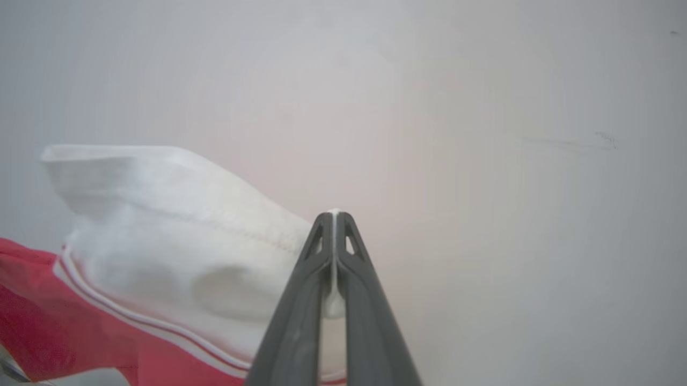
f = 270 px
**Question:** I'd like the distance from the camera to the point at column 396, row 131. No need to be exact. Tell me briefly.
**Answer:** In camera coordinates, the point at column 396, row 131 has a depth of 34 cm.

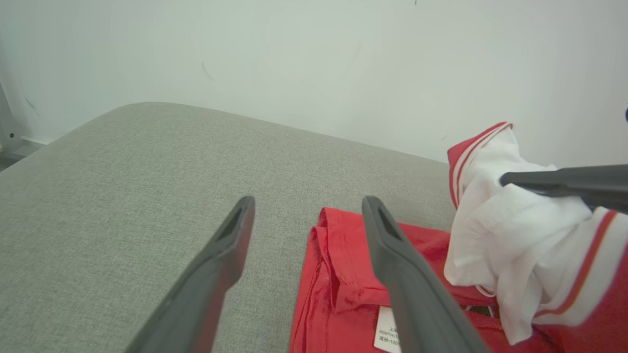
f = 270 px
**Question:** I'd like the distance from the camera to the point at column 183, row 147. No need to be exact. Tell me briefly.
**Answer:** In camera coordinates, the point at column 183, row 147 has a depth of 32 cm.

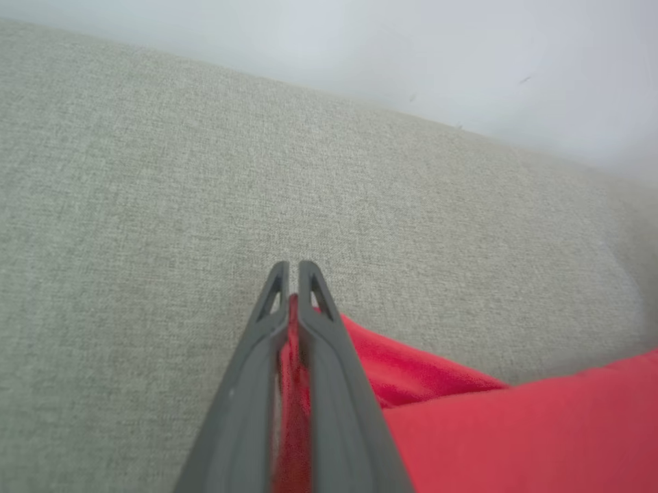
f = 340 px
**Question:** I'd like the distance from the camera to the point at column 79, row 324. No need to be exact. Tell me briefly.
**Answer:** In camera coordinates, the point at column 79, row 324 has a depth of 10 cm.

